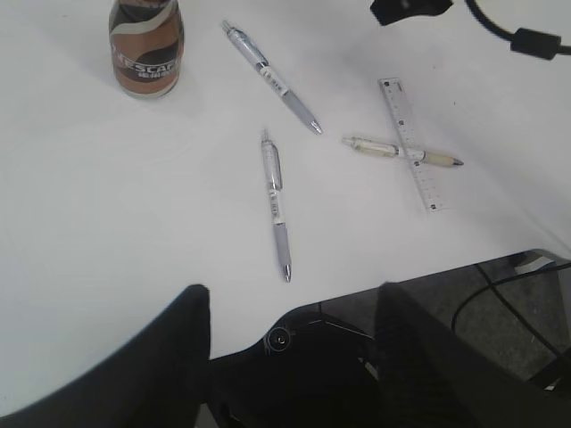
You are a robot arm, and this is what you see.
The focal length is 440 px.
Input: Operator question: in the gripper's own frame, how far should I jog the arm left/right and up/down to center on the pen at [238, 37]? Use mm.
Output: The gripper should go 53 millimeters left and 66 millimeters up.
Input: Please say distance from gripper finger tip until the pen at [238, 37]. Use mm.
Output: 380 millimeters from the fingertips.
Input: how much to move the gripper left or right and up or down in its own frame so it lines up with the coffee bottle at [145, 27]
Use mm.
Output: Move 102 millimeters left and 74 millimeters up.
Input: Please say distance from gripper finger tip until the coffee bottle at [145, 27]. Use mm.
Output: 263 millimeters from the fingertips.
